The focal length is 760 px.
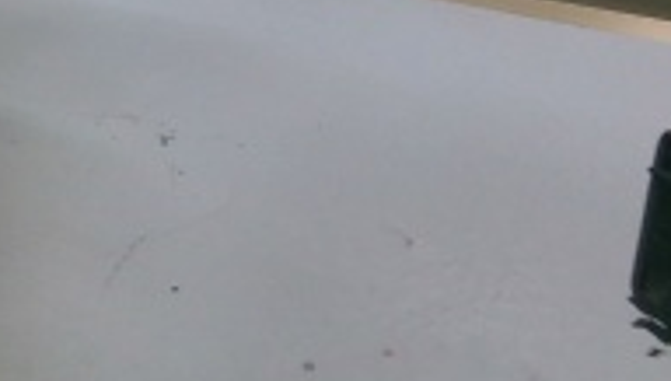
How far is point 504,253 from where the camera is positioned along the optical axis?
25.3 centimetres

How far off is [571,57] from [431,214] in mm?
170

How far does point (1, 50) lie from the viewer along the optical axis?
0.347m

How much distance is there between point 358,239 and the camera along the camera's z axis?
0.824ft

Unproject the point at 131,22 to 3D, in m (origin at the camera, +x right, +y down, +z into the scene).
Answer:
(-0.109, -0.090, 0.390)

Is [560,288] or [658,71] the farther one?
[658,71]

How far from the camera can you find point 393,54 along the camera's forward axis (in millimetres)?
380

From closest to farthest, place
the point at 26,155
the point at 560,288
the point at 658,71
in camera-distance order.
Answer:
the point at 560,288 < the point at 26,155 < the point at 658,71

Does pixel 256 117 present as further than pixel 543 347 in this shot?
Yes

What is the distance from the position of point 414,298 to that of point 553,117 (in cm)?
14.0

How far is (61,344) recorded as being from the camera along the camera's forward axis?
200mm

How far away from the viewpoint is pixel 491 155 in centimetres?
30.5

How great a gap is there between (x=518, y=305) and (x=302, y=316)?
2.48 inches

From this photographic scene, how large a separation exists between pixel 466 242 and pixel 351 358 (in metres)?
0.067

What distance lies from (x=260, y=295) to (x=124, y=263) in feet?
0.142

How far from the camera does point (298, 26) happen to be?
0.400m

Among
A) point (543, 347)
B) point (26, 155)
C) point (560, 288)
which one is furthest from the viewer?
point (26, 155)

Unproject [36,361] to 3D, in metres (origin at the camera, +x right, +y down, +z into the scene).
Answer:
(-0.078, 0.045, 0.194)

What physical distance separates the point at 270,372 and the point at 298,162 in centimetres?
10.4

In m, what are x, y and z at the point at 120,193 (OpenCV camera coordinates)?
(-0.075, 0.001, 0.259)

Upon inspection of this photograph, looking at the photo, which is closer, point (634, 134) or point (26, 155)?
point (26, 155)

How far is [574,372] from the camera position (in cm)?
21.4

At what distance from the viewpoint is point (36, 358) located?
0.194m
